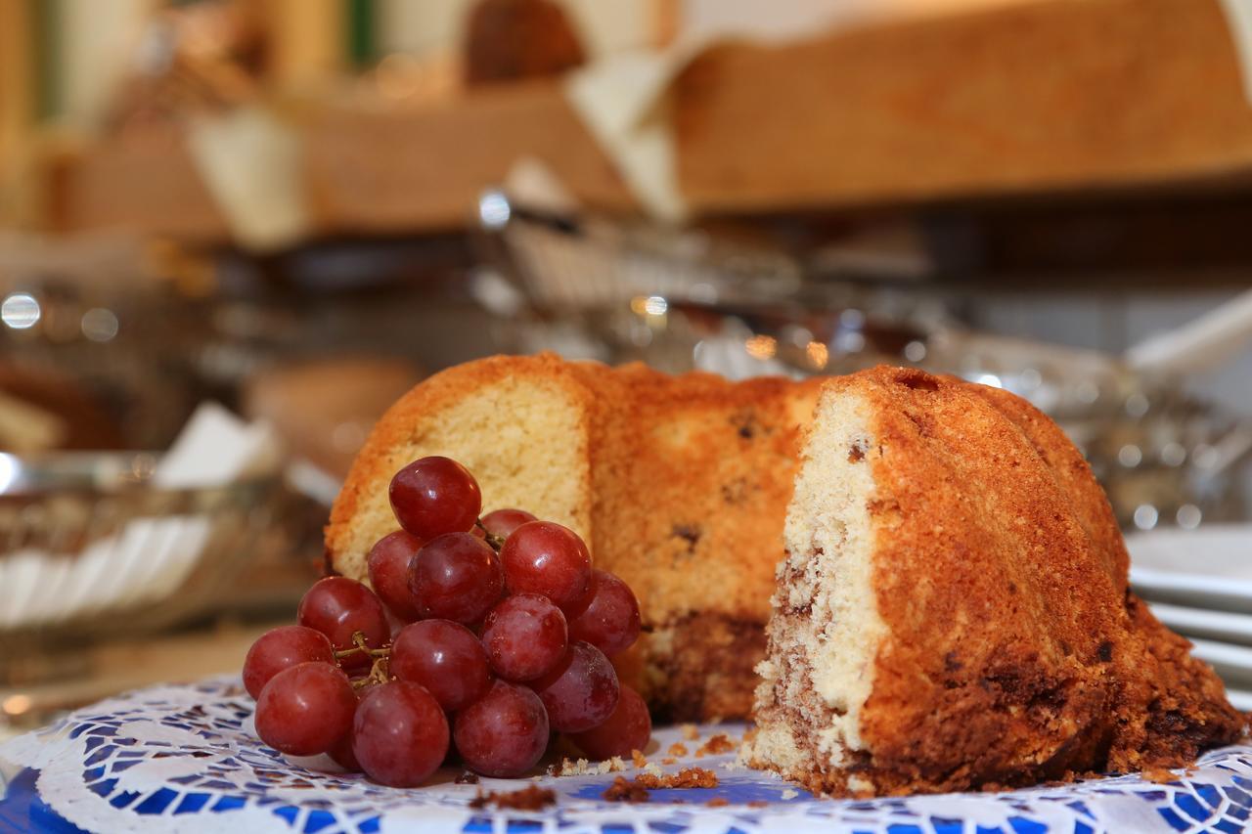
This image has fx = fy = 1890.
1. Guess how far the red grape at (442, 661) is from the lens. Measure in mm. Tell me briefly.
Estimated at 457mm.
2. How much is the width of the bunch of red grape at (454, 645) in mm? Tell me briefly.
Approximately 100mm.
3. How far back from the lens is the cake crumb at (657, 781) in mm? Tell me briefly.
451mm from the camera.
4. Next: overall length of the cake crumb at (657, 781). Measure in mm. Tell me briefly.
About 27mm.
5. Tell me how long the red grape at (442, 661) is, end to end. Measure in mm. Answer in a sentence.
I'd guess 26mm.
